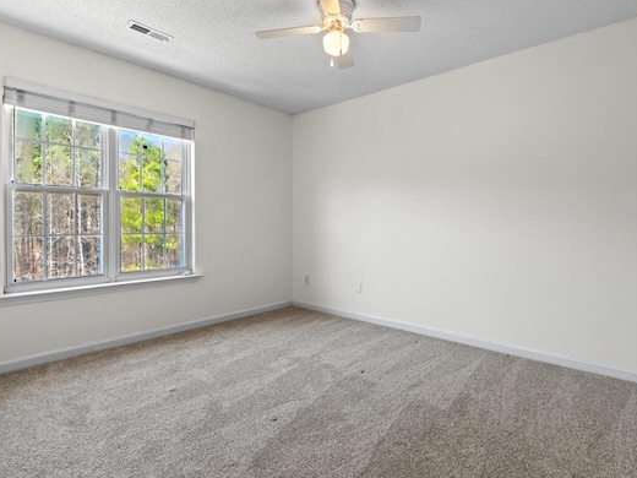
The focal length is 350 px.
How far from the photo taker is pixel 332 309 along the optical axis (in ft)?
14.4

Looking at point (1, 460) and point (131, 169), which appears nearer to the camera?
point (1, 460)

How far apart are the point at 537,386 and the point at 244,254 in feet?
10.5

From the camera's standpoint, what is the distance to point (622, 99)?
2.40 m

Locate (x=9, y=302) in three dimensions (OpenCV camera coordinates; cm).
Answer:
(-230, 47, 281)

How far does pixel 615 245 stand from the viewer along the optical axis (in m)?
2.46

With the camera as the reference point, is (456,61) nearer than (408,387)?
No

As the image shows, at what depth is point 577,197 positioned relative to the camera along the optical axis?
2.62 metres

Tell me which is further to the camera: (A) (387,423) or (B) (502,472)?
(A) (387,423)

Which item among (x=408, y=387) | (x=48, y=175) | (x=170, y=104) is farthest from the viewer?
(x=170, y=104)

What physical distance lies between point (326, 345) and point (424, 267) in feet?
4.08

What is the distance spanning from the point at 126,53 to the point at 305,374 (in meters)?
3.09

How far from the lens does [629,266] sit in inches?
94.9

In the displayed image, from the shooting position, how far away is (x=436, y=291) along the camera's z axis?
3.46 metres

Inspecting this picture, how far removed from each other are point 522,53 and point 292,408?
3.29 meters

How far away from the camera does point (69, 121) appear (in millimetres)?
3106

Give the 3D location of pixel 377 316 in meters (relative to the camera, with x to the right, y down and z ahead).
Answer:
(0.68, 0.87, 3.95)

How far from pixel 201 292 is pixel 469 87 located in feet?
11.2

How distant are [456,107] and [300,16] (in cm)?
168

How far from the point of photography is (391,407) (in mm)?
2184

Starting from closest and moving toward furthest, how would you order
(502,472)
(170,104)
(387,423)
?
(502,472) < (387,423) < (170,104)

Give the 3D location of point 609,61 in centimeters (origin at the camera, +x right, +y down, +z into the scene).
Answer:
(216, -131, 244)

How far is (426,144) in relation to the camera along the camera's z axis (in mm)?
3500
